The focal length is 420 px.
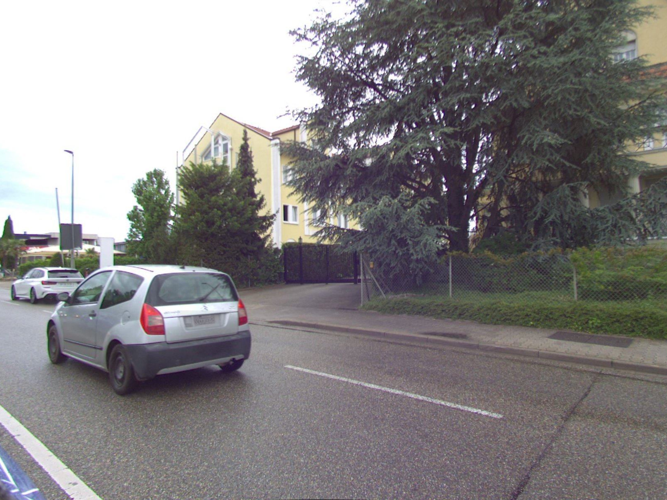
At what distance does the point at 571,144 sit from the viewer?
1141 cm

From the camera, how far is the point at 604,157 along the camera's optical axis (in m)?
11.3

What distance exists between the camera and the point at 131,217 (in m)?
43.6

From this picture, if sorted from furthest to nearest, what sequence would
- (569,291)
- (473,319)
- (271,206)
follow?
(271,206) > (569,291) > (473,319)

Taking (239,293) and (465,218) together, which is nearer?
(239,293)

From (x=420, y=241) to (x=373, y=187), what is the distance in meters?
2.28

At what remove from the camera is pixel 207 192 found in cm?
1829

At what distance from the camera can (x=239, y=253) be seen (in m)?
19.3

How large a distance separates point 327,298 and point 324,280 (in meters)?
8.51

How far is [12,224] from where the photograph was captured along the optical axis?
44848mm

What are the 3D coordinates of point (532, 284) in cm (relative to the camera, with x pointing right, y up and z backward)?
(553, -93, -1169)

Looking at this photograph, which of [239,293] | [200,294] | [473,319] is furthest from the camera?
[473,319]

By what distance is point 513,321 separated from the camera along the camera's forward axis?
9190 millimetres

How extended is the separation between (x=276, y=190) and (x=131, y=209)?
2013 cm

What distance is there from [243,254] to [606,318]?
50.3 ft

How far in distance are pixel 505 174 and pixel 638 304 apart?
4056 mm

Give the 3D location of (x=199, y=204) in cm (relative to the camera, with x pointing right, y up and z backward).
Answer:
(-565, 184, -1735)

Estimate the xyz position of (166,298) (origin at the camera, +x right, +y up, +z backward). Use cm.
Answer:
(-191, -54, -471)

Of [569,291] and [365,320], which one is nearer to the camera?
[365,320]

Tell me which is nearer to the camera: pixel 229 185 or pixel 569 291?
pixel 569 291

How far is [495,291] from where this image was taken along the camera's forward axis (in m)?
12.1

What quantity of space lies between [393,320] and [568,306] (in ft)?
12.6

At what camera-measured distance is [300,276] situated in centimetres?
2234
